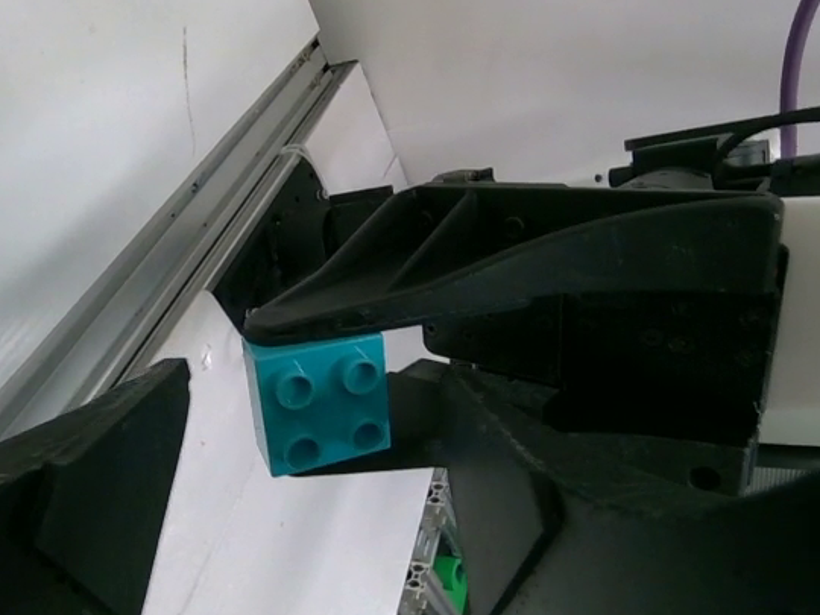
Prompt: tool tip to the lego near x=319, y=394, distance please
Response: 0.8 centimeters

